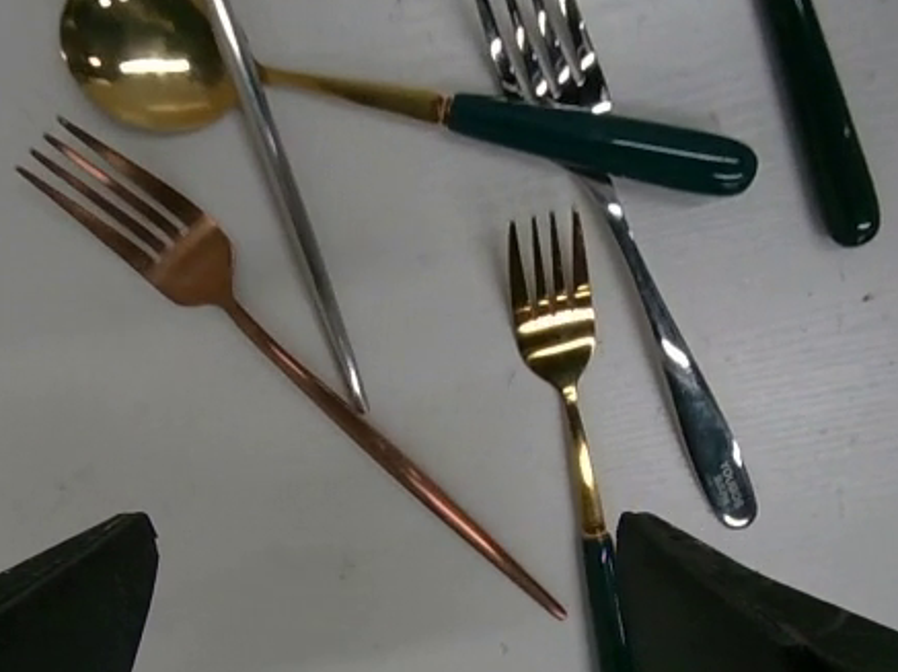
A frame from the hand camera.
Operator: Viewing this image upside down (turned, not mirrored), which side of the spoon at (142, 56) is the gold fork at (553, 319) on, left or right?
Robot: left
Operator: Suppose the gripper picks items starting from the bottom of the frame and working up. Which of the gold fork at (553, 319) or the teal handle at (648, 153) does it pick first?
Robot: the gold fork
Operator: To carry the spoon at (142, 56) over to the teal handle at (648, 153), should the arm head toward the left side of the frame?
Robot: no
